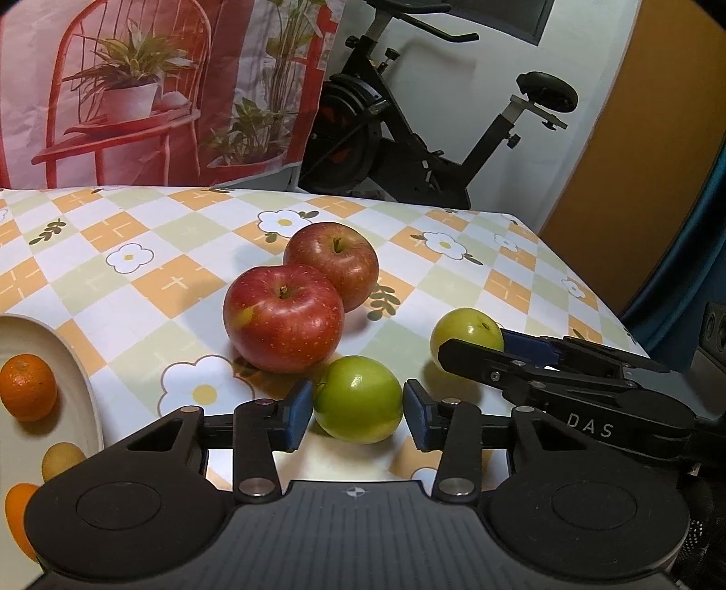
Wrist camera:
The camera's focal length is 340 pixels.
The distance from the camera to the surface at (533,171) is 113.9 cm.
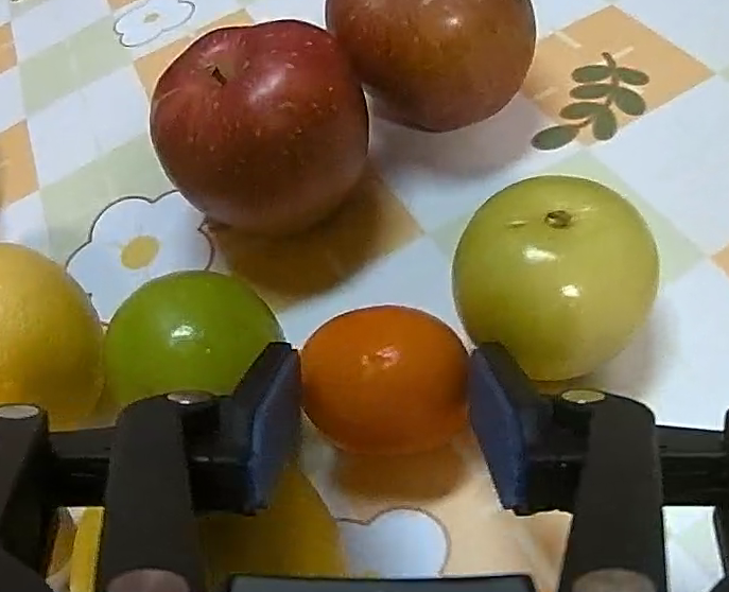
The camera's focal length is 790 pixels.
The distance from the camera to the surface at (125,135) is 29.4 cm.
